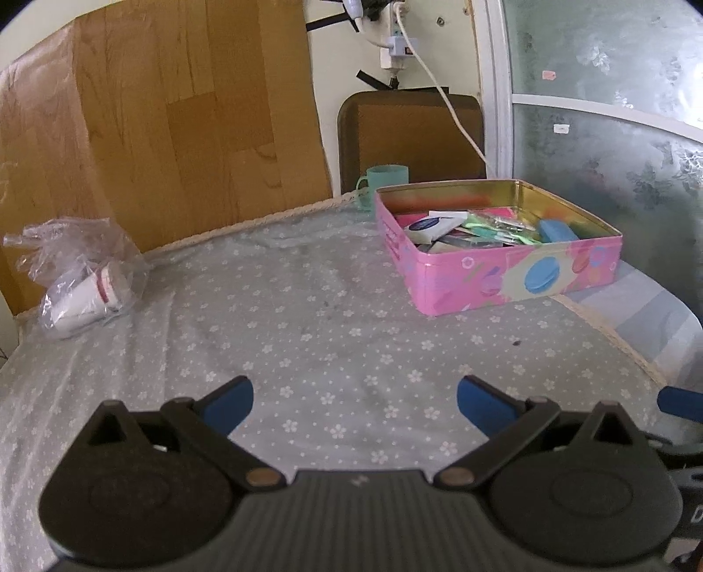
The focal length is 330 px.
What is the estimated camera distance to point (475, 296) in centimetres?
34.1

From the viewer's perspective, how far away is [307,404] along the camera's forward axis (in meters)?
0.27

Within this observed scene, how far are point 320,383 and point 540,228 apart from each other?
422mm

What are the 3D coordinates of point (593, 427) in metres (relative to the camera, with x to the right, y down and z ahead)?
(0.066, 0.035, 0.070)

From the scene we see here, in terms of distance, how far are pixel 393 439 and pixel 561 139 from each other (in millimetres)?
652

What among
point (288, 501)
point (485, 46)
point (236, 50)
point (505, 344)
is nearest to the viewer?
point (288, 501)

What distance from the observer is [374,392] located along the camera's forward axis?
0.27 m

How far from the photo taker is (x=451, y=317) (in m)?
0.34

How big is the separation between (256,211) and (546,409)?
593 mm

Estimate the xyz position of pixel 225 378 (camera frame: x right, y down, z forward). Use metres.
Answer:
(-0.132, 0.075, 0.297)

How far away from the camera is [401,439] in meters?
0.23

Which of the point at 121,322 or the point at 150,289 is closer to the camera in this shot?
the point at 121,322

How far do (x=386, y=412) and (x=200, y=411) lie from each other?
0.18 meters

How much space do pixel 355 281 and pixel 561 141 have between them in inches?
20.80

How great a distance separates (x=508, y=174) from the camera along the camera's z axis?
688 millimetres

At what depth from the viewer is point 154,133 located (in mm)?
416

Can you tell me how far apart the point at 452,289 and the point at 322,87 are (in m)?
0.46

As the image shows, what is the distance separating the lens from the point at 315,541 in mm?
41

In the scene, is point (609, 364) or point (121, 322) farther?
point (121, 322)

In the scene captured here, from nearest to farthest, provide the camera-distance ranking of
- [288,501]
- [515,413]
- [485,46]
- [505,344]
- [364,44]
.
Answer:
[288,501]
[515,413]
[505,344]
[364,44]
[485,46]

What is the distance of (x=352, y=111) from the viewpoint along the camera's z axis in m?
0.54

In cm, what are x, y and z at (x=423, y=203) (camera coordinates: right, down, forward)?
(11.8, -18.5, 58.8)

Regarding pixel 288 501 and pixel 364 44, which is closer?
pixel 288 501
